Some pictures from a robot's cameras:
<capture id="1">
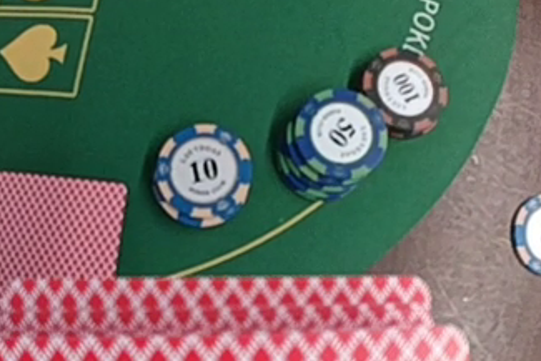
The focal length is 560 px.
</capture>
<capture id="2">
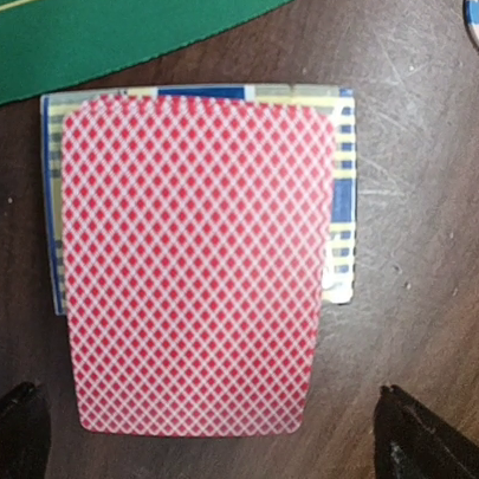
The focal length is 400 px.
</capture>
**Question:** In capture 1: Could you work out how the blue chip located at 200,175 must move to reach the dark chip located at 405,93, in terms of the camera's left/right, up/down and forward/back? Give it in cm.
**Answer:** right: 9.1 cm, then up: 3.9 cm, then forward: 0.1 cm

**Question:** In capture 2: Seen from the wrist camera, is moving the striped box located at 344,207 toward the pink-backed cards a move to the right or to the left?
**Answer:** left

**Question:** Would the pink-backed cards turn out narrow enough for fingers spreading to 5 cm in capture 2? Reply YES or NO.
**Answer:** NO

